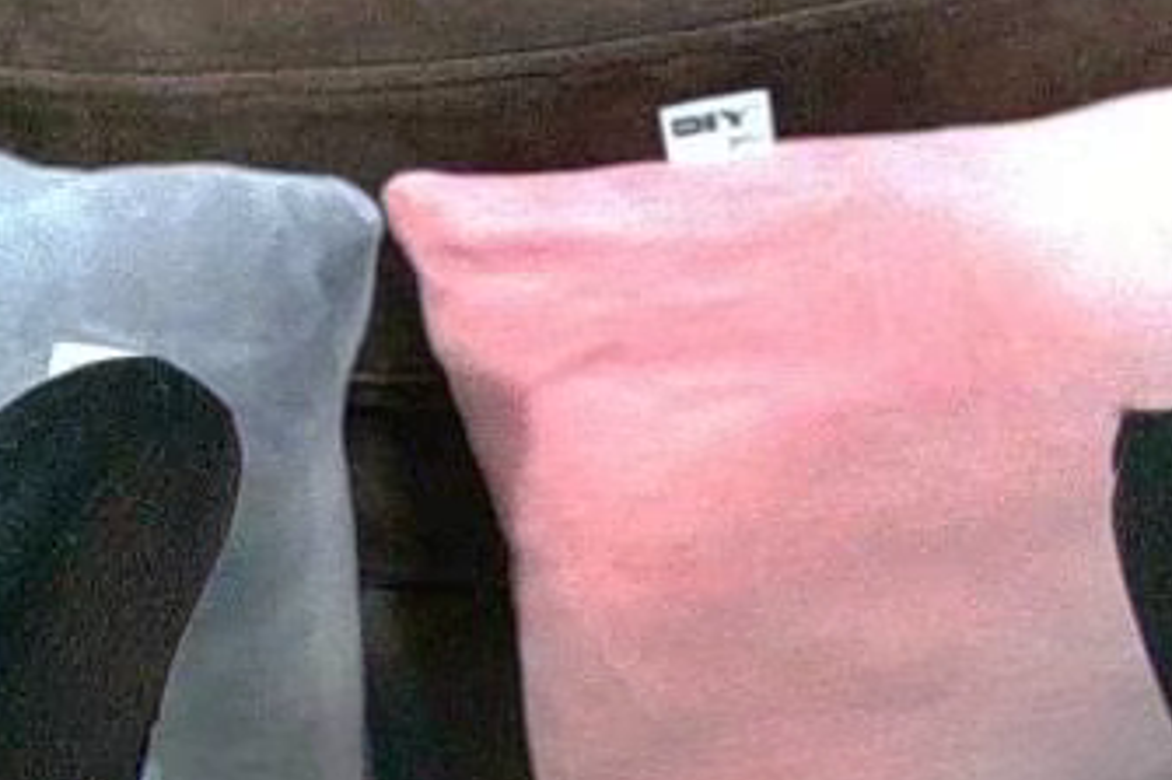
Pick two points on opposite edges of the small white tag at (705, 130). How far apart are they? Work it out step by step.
Physical size: about 3.0 cm
Endpoints: (662, 138), (772, 120)
Apparent size = sqrt((772 - 662)^2 + (138 - 120)^2) = 111 px
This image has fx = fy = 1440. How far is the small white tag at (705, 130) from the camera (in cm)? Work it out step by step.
Depth = focal length * physical size / apparent size = 1440 * 3.0 / 111 = 38.9 cm
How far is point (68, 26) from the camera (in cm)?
38.8
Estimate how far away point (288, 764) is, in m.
0.365
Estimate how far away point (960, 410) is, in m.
0.334
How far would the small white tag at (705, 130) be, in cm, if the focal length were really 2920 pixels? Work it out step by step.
Depth = focal length * physical size / apparent size = 2920 * 3.0 / 111 = 78.9 cm
